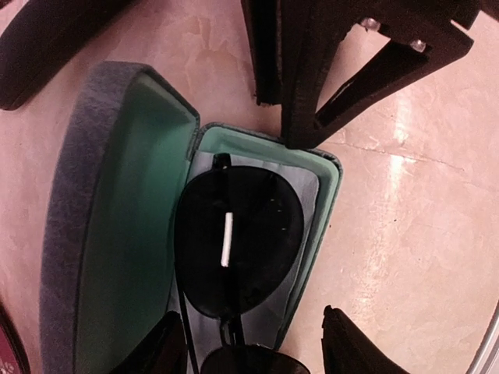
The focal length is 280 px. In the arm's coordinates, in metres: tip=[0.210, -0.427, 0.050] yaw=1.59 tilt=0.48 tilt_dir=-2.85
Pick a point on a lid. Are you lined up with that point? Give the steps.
Lid: at (122, 169)
Where the gripper would land: (260, 300)
Error right in the image: about -0.034 m
Error up in the image: about 0.057 m
Image right, in the arm's axes = (cos(yaw), sin(yaw)) = (cos(1.59), sin(1.59)) = (-0.019, 1.000)
Image up, in the arm's axes = (-sin(yaw), cos(yaw)) = (-1.000, -0.019)
Move = error right * image right + error up * image up = -0.034 * (-0.019, 1.000) + 0.057 * (-1.000, -0.019) = (-0.056, -0.035) m
Target = tip + move = (0.210, -0.427) + (-0.056, -0.035) = (0.154, -0.462) m
Length of the move = sqrt((-0.056)^2 + (-0.035)^2) = 0.066 m
Lined up (within 0.02 m)? 0.066 >= 0.02, so no
